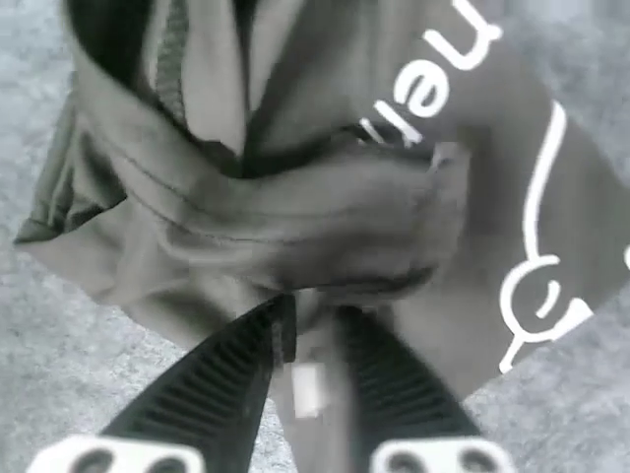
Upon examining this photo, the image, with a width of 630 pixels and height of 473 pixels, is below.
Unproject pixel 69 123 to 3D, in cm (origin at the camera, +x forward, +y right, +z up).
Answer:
(13.0, -7.4, 3.3)

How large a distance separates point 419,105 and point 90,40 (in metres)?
0.083

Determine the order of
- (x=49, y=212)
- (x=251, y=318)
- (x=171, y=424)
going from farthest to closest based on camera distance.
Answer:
(x=49, y=212) → (x=251, y=318) → (x=171, y=424)

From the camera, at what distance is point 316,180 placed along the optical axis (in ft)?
0.384

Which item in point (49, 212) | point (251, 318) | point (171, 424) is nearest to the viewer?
point (171, 424)

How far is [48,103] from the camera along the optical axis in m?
0.136

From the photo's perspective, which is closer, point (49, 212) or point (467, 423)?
point (467, 423)

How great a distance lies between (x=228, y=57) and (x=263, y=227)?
0.141 feet

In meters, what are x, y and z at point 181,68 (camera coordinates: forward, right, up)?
(0.112, -0.036, 0.042)

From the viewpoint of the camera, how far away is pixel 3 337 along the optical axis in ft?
0.585

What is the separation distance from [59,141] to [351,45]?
90mm

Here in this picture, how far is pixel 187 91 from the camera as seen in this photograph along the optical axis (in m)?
0.114

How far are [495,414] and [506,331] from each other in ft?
0.268

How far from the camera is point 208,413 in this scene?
87 millimetres

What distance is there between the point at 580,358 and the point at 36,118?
0.213 meters

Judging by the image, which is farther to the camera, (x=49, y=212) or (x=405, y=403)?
(x=49, y=212)

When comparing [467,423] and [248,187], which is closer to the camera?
[467,423]

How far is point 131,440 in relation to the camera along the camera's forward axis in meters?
0.076

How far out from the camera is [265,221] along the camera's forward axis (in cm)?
11.8

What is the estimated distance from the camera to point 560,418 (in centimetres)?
19.4

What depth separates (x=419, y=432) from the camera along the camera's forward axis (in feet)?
0.269

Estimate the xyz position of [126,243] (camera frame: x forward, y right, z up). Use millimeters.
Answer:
(133, -59, -2)

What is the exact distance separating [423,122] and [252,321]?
0.226ft
